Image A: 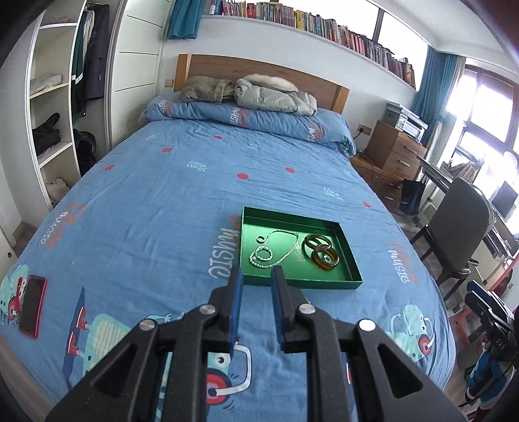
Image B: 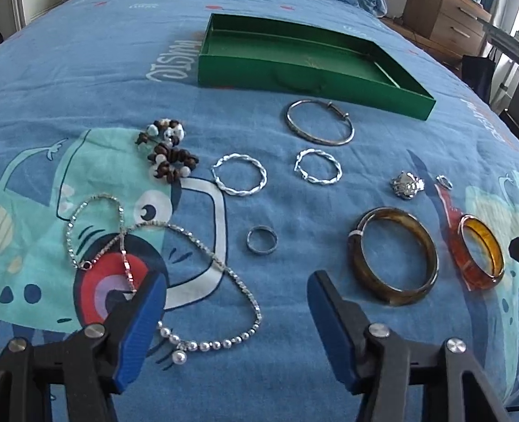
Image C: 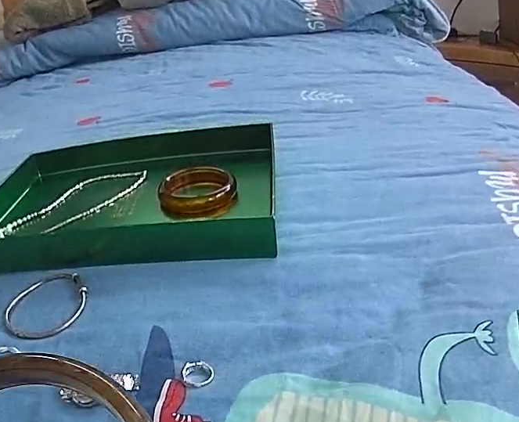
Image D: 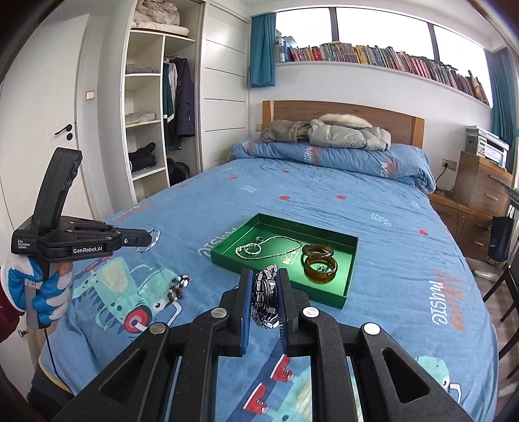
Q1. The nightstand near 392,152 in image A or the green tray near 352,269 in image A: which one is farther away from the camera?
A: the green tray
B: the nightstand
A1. B

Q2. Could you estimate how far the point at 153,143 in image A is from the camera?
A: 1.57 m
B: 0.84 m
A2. B

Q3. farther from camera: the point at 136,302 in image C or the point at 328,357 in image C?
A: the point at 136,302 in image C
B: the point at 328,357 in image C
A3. A

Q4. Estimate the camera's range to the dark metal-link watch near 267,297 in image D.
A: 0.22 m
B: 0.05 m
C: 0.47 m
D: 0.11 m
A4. D

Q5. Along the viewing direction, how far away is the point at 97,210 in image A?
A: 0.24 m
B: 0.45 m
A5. B

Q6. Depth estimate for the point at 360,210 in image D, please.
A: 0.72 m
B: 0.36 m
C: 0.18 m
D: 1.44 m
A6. A

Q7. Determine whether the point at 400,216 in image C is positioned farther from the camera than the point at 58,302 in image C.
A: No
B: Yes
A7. B

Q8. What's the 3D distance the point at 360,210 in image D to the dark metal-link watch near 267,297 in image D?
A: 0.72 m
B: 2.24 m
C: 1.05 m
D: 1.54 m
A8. A

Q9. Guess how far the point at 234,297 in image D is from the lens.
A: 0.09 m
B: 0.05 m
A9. A

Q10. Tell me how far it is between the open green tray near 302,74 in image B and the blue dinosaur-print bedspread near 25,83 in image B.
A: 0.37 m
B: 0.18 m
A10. A

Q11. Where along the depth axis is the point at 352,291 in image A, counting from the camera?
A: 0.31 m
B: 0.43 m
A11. B

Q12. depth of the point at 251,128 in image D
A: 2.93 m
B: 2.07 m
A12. B

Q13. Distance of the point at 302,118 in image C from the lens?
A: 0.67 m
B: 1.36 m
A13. A

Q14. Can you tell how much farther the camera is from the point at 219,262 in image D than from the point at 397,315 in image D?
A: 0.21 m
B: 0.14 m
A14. B

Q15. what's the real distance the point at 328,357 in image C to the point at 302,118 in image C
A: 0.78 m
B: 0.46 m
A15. B

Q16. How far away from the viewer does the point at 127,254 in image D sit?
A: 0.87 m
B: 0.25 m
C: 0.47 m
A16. C

